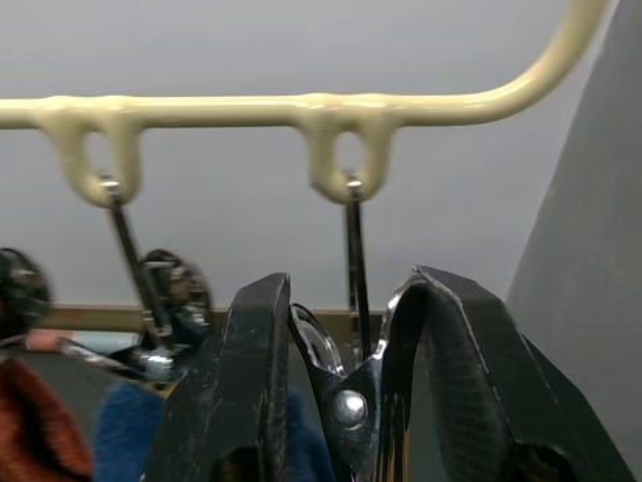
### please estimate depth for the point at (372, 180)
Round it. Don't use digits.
twelve centimetres

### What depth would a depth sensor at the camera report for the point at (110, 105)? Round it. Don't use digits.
eleven centimetres

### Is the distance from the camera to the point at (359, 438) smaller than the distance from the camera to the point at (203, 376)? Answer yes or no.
no

